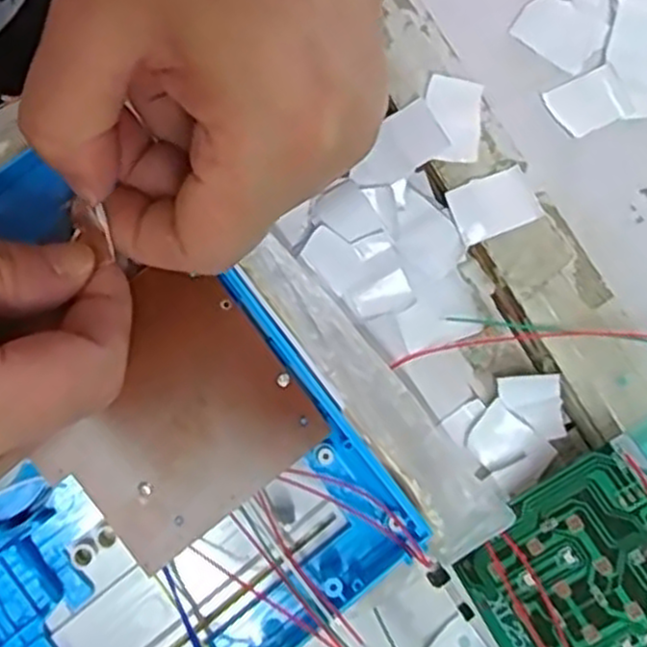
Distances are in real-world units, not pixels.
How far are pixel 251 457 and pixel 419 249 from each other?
0.095m

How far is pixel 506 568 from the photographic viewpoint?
265 millimetres

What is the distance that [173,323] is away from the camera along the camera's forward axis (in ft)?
0.756

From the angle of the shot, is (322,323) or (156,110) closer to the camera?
(156,110)

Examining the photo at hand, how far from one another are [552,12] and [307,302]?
0.462ft

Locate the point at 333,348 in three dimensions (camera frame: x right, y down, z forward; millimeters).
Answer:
(3, 7, 245)

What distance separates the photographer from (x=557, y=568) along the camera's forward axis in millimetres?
259

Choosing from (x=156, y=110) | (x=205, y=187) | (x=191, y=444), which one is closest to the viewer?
(x=205, y=187)

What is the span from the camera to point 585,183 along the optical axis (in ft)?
0.903

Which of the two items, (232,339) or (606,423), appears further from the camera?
(606,423)

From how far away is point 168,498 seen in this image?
228 millimetres

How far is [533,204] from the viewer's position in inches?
10.62

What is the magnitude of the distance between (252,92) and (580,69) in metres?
0.167

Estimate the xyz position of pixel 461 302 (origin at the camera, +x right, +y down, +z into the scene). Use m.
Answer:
(0.049, -0.008, 0.279)

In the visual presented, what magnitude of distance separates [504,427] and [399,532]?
6.4cm

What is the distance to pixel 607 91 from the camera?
0.900 ft

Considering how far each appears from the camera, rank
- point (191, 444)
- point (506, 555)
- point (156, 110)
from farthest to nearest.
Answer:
point (506, 555) > point (191, 444) > point (156, 110)

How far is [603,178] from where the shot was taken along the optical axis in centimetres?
27.6

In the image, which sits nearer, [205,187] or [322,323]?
[205,187]

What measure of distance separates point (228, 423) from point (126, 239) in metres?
0.065

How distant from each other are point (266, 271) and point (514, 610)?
0.138m

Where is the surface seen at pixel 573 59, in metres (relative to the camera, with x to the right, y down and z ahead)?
(0.090, -0.096, 0.275)

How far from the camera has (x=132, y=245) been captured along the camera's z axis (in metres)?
0.201
